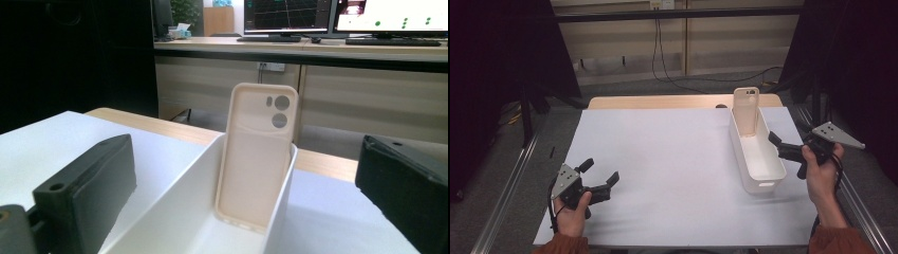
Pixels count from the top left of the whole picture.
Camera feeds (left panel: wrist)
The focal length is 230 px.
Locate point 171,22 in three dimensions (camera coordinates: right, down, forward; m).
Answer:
(-0.498, -0.993, 2.195)

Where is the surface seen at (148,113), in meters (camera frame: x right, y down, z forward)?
(-0.510, -0.085, 1.557)

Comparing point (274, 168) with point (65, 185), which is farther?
point (274, 168)

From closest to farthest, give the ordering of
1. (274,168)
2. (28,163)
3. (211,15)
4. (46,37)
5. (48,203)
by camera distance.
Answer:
(48,203), (274,168), (28,163), (46,37), (211,15)

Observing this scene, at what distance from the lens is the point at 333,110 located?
1.39 metres

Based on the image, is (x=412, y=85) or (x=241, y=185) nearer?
(x=241, y=185)

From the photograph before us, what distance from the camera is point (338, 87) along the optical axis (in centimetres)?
132.1

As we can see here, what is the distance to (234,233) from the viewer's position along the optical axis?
268 millimetres

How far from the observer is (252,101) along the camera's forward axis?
0.28 metres

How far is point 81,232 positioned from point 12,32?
1.57m

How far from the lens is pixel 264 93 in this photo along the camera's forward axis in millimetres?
279

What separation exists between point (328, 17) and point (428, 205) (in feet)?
5.54

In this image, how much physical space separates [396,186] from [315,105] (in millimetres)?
1446

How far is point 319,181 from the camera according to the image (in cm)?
34.5

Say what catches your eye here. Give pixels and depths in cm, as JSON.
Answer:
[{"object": "bin", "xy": [185, 211], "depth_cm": 23.2}, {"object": "phone case", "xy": [258, 159], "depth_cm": 28.0}]

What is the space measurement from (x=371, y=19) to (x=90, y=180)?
1.71 m

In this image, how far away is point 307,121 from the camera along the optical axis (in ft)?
4.86

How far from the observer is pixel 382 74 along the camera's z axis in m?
1.21
